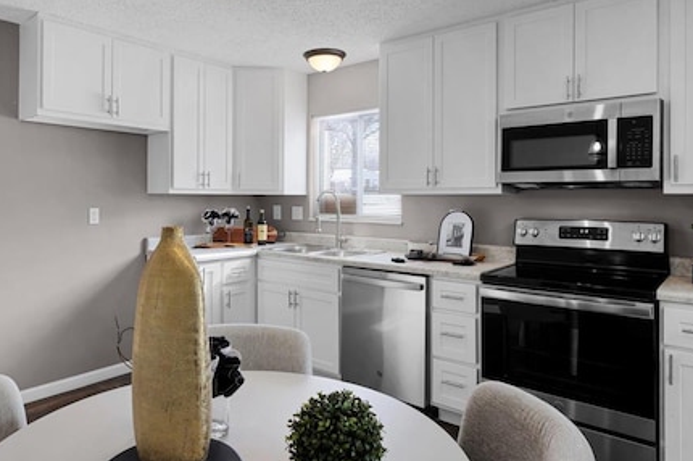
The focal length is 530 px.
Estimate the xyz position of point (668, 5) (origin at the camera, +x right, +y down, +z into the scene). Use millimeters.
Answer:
(1494, -1059, 2594)

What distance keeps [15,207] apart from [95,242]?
593mm

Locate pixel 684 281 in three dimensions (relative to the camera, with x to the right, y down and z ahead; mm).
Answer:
(1592, 233, 2728)

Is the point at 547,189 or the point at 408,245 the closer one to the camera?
the point at 547,189

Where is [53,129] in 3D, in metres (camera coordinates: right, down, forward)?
(-1.89, -0.65, 3.22)

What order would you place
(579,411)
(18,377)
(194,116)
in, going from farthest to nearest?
(194,116), (18,377), (579,411)

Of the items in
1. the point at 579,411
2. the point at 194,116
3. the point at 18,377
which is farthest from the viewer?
the point at 194,116

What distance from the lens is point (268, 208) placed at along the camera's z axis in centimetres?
476

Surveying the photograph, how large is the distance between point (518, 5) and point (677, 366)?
192cm

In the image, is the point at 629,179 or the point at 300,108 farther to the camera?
the point at 300,108

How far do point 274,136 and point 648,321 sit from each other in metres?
2.81

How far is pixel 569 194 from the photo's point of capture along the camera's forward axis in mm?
3222

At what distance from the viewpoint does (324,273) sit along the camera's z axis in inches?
142

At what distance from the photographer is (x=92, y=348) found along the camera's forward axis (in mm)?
3567

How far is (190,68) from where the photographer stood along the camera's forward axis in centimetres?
375

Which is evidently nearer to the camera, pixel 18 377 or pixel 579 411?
pixel 579 411

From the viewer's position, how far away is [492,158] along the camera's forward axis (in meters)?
3.16

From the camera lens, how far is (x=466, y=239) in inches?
137

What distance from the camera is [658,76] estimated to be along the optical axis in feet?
8.63

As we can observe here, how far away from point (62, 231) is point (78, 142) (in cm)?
60

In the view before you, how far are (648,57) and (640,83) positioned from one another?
0.12 metres

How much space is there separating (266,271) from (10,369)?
178 cm

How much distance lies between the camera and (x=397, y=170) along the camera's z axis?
140 inches
